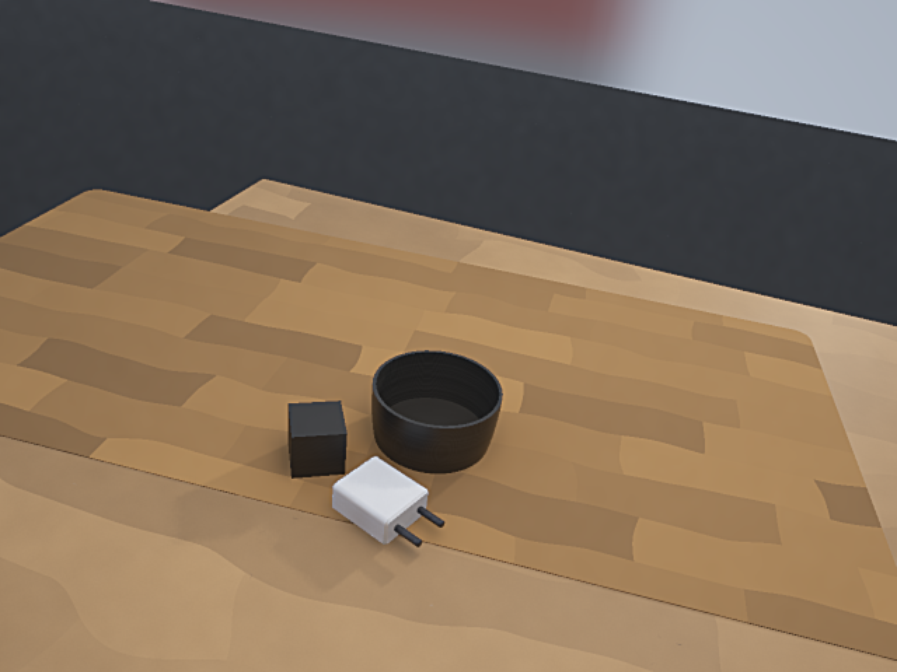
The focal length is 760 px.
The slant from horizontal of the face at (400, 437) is 87 degrees.
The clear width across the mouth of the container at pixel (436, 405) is 0.077 metres.
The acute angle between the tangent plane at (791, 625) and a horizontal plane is 1 degree.
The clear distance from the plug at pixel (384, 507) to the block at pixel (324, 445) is 0.014 metres.
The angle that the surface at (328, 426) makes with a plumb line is 90 degrees.
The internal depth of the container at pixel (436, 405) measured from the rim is 0.036 metres.
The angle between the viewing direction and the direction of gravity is 58 degrees.
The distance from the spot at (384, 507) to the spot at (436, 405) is 0.120 metres.
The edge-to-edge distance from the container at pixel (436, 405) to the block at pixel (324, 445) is 0.019 metres.
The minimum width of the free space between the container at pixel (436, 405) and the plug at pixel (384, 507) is 0.017 metres.
